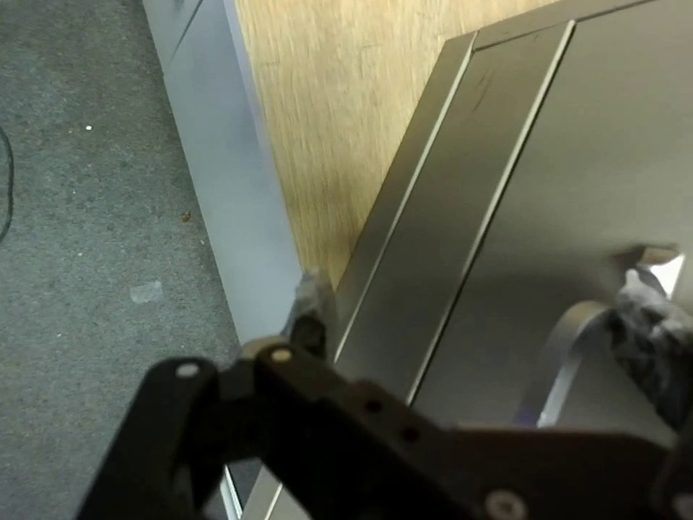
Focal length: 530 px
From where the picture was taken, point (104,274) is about 116.3 cm away.
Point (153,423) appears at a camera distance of 9.3 cm.
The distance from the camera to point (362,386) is 9.8 cm.
